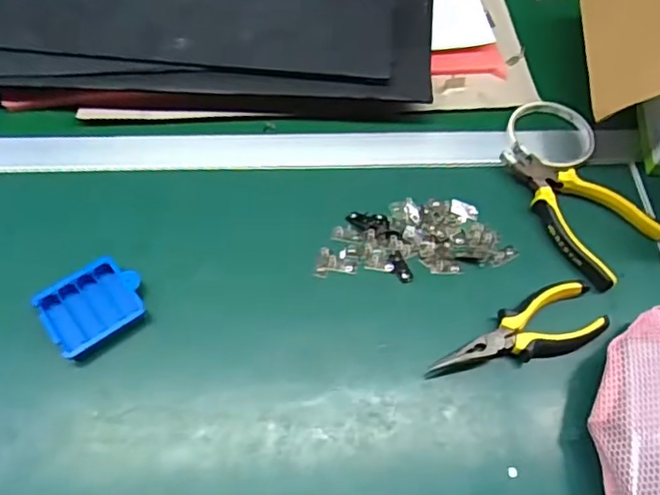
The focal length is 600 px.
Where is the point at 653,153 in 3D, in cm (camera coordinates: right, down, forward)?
(31.1, -9.1, 56.6)

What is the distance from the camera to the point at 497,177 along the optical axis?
56.9 centimetres

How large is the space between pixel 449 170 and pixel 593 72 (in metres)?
0.160

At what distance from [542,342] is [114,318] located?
34.4 cm

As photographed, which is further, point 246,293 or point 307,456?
point 246,293

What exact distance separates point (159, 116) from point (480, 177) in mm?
322

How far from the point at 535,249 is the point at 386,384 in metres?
0.185

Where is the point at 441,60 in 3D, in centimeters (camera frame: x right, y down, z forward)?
(11.7, -19.6, 62.4)

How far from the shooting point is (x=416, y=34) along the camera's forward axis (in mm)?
613

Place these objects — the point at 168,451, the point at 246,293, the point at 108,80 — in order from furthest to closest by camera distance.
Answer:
the point at 108,80 > the point at 246,293 > the point at 168,451

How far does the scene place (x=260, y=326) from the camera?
49.7cm

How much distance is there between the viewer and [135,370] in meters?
0.476

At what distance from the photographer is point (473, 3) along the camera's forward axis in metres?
0.666

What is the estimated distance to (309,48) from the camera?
593mm

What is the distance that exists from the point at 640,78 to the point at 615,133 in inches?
3.92

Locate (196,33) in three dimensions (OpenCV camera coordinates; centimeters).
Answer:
(-13.2, -21.2, 59.5)

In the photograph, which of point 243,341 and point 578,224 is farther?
point 578,224

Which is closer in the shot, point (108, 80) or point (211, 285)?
point (211, 285)

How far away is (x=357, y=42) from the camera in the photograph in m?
0.591

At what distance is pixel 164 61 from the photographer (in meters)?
0.580

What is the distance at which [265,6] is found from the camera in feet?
2.003

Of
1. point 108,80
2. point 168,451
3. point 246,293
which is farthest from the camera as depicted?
point 108,80

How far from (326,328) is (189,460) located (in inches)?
5.77
